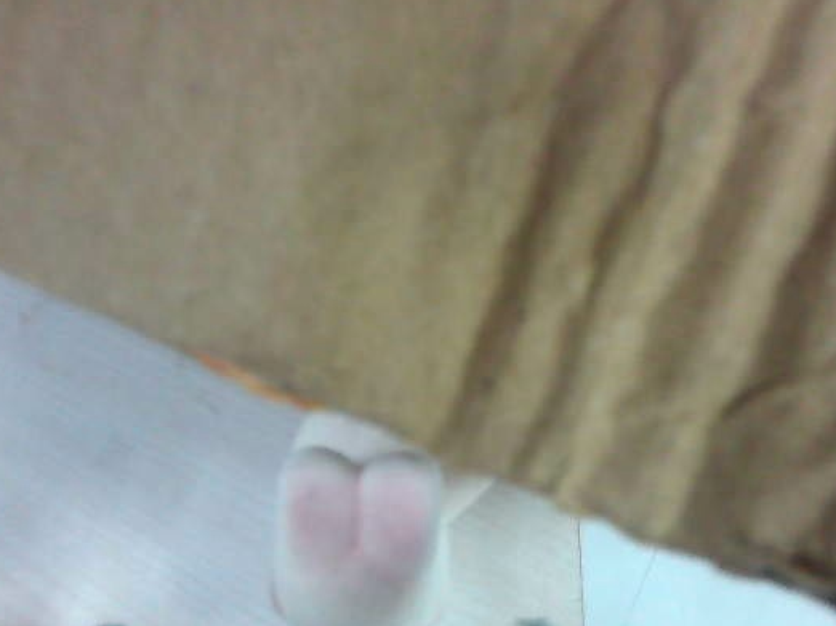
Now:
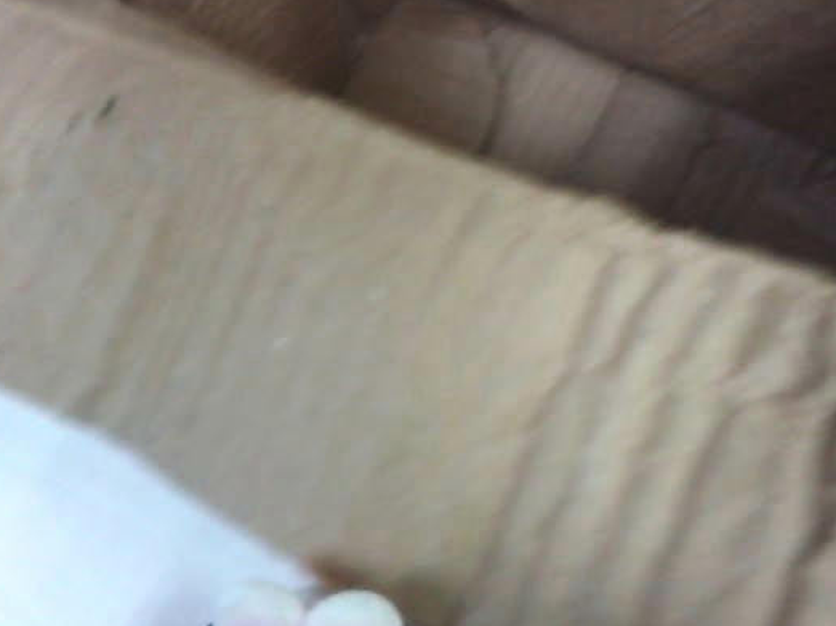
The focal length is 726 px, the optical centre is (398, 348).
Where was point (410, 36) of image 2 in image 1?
out of view
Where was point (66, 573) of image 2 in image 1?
out of view
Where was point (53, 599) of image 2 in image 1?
out of view
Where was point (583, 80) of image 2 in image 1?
out of view
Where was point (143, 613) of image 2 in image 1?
out of view
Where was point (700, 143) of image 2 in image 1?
out of view
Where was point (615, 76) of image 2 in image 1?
out of view
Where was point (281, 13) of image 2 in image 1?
out of view
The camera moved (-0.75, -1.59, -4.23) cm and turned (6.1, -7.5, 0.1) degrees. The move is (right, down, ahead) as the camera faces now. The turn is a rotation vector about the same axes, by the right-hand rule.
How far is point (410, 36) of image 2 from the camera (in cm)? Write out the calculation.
In image 1: out of view, so can't triangulate
Depth by eye ≈ 24.9 cm
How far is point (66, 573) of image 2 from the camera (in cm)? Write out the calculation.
In image 1: out of view, so can't triangulate
Depth by eye ≈ 21.5 cm
